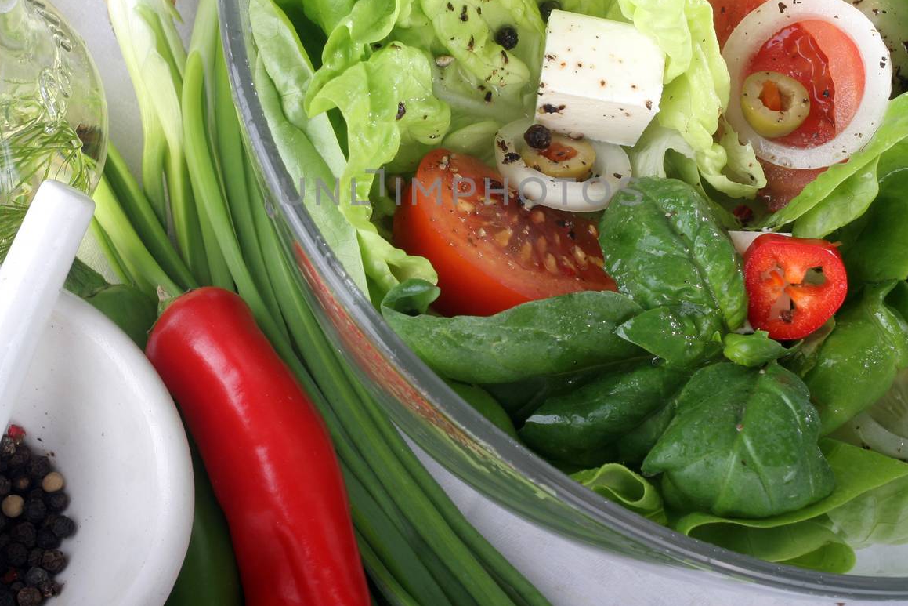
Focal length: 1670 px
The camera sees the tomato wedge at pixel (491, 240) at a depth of 353 mm.
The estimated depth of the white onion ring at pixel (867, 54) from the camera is 371 mm.
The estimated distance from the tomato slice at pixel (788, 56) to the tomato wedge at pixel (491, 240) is 83 mm.
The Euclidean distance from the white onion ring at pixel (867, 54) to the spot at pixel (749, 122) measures 30 mm.
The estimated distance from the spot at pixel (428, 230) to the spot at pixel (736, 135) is 78 mm.
